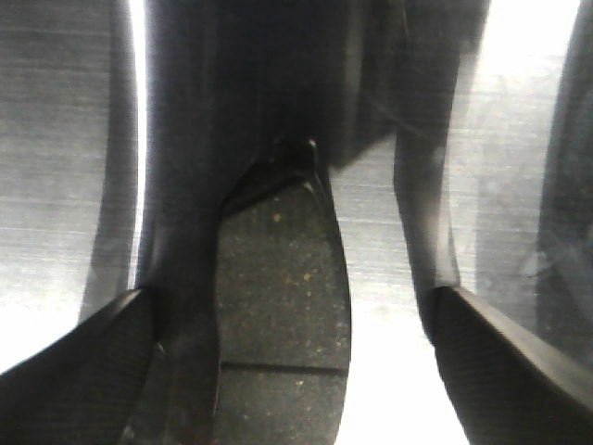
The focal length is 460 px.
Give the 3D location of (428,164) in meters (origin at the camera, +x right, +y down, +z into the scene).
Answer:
(0.035, -0.011, 0.122)

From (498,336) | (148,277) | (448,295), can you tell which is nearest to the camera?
(498,336)

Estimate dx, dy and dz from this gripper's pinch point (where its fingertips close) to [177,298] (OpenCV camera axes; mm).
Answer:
(-35, -3, 12)

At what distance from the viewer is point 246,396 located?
0.393ft

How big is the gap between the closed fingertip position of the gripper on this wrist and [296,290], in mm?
12

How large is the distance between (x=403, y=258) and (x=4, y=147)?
115mm

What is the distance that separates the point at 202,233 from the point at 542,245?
0.094 m

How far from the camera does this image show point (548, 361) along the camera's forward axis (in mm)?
83

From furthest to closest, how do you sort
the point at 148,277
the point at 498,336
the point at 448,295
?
1. the point at 148,277
2. the point at 448,295
3. the point at 498,336

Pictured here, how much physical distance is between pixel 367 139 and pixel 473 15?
3.9cm

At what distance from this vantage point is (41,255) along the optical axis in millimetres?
133

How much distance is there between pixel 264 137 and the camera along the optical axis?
120 mm

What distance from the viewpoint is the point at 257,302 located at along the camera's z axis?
11.4cm

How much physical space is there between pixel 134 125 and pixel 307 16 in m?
0.053

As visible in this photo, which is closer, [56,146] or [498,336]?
[498,336]

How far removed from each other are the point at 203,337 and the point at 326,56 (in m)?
0.085

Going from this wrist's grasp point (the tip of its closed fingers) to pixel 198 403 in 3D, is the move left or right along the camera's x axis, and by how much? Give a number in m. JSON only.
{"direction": "left", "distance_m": 0.030}

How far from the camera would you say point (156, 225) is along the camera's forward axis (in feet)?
0.420

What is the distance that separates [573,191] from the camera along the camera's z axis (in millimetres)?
123

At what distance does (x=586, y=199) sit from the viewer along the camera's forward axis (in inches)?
4.86

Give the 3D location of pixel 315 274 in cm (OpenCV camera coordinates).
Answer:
(0.5, 1.7, 11.2)

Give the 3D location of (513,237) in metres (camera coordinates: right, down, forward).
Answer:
(0.060, 0.009, 0.127)

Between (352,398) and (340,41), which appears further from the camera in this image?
(352,398)

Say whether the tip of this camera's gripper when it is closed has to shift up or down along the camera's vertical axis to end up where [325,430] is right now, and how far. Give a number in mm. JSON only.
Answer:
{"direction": "down", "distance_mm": 29}

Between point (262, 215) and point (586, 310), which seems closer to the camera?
point (262, 215)

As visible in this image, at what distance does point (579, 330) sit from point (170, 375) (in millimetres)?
120

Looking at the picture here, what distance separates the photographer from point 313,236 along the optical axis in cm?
10.9
